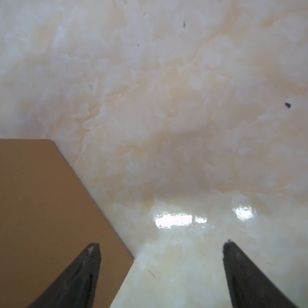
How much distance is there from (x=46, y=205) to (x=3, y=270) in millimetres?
49

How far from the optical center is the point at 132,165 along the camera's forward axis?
0.18 metres

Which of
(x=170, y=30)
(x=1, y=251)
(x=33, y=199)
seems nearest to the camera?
(x=1, y=251)

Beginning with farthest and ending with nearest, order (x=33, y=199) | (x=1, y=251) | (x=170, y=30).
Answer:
(x=170, y=30), (x=33, y=199), (x=1, y=251)

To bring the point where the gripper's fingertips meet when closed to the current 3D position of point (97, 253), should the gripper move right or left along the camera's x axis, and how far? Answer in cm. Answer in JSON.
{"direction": "left", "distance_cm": 3.4}

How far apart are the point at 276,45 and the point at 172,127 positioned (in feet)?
0.36

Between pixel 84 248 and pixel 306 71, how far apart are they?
22.8cm

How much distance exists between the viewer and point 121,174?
17.9 cm

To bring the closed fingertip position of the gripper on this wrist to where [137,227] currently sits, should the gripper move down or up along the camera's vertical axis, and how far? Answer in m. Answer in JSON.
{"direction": "down", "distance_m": 0.020}

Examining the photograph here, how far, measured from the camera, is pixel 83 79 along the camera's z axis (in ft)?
0.60

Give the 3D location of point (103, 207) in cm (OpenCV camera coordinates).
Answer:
(-5.3, 5.3, 18.5)

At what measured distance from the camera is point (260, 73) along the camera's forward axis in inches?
5.73

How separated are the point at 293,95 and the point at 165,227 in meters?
0.16

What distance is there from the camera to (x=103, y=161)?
182 mm

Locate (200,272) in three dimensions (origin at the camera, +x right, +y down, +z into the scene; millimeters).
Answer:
(46, 108, 166)

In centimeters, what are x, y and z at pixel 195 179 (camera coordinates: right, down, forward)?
(4.0, 2.3, 16.2)

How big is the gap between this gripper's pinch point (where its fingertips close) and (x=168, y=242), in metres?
0.08

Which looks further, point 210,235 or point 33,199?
point 210,235

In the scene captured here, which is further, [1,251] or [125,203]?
[125,203]

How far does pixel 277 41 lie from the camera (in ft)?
0.46

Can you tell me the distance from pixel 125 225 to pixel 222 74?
165mm

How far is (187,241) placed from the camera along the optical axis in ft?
0.55

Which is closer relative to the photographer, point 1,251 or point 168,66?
point 1,251

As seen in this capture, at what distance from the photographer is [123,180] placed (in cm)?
17.9

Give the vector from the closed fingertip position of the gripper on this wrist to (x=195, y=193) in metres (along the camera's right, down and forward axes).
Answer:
(0.036, -0.015, 0.068)

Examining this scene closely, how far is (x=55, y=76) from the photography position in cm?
18.9

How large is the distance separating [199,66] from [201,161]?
81 mm
